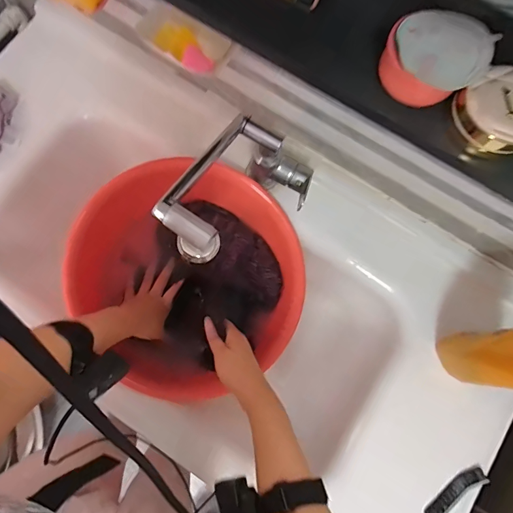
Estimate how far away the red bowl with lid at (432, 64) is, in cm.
32.8
